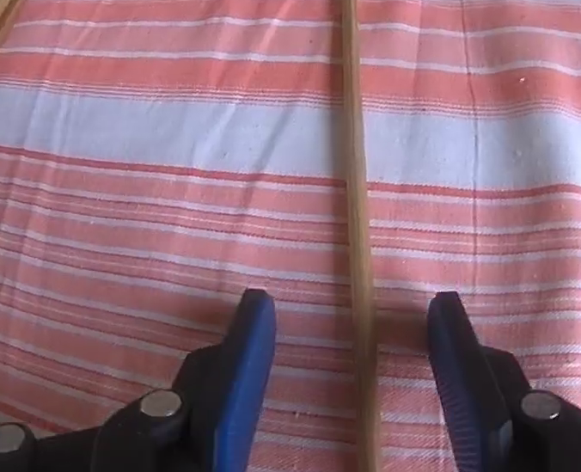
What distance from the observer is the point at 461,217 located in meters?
0.137

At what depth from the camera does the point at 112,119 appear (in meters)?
0.169

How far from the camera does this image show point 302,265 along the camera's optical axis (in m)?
0.139

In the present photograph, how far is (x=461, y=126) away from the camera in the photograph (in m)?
0.149

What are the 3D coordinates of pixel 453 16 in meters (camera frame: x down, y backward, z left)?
(-0.077, -0.169, -0.057)

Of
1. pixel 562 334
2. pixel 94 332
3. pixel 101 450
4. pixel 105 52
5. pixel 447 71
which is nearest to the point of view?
pixel 101 450

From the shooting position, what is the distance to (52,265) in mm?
148

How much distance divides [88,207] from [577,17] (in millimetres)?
181

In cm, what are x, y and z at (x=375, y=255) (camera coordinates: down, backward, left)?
(0.5, -13.7, -2.2)

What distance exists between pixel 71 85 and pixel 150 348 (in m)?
0.105

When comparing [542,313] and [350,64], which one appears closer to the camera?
[542,313]

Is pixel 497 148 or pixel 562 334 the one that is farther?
pixel 497 148

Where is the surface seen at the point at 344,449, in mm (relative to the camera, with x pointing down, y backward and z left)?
(50, -117, -11)

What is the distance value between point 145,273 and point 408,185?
0.077m

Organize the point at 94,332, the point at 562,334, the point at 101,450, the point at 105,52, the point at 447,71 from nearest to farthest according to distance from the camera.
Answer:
the point at 101,450, the point at 562,334, the point at 94,332, the point at 447,71, the point at 105,52

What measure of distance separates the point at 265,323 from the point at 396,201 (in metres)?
0.055

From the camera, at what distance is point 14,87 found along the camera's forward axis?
0.183 m

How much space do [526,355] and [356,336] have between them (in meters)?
0.042

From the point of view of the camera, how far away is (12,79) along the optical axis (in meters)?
0.185

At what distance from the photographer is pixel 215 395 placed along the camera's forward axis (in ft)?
0.277

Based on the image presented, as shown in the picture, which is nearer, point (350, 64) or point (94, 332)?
point (94, 332)

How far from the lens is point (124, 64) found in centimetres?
18.0

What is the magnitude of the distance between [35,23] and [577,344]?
0.233 m
